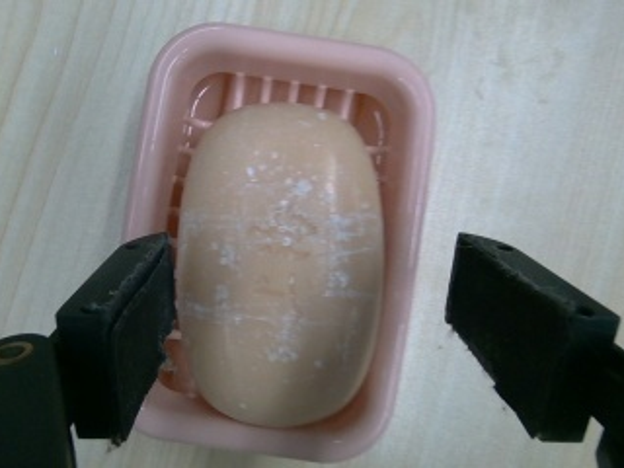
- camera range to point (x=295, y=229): 10.9 cm
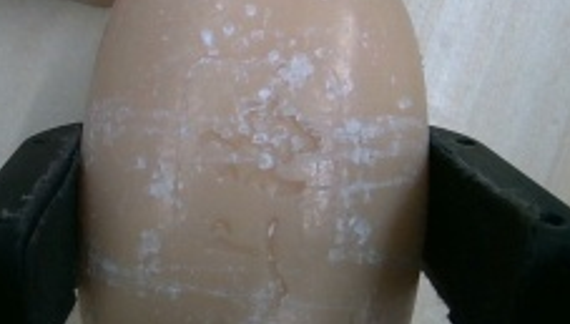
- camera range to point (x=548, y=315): 7.6 cm
